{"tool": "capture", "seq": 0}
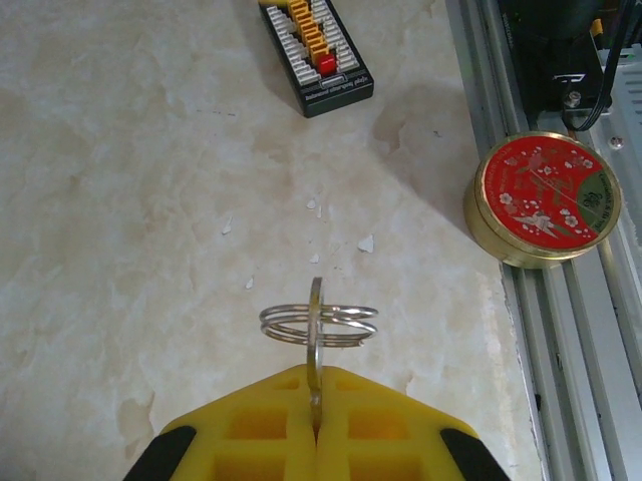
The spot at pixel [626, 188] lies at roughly 0.318 metres from the camera.
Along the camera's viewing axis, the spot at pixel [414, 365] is 0.283 metres out.
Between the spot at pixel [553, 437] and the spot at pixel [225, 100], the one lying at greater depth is the spot at pixel [225, 100].
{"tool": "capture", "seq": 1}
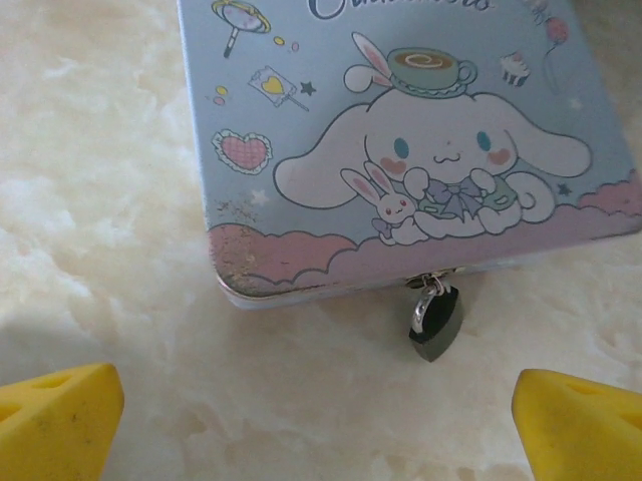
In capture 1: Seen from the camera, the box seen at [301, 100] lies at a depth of 0.140 metres.
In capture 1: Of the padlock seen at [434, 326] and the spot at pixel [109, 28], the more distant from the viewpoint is the spot at pixel [109, 28].
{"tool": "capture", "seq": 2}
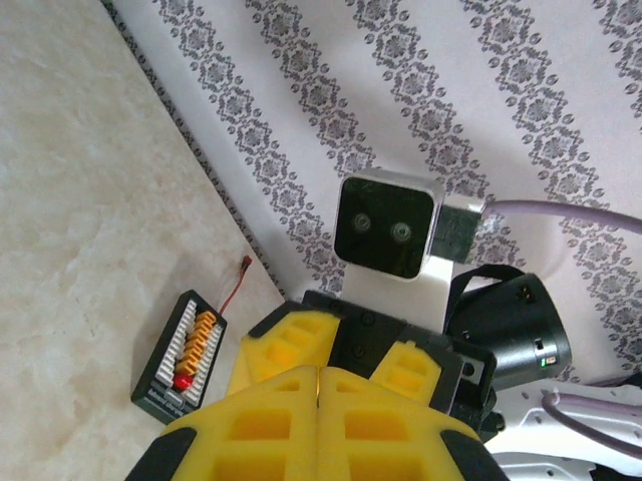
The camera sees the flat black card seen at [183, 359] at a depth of 0.409 metres.
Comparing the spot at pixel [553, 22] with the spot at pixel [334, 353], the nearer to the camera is the spot at pixel [334, 353].
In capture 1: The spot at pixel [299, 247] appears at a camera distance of 0.127 metres.
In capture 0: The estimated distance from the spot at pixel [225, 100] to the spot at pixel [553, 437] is 0.381 metres.
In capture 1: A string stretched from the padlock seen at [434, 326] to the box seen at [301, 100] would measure 0.114 metres.
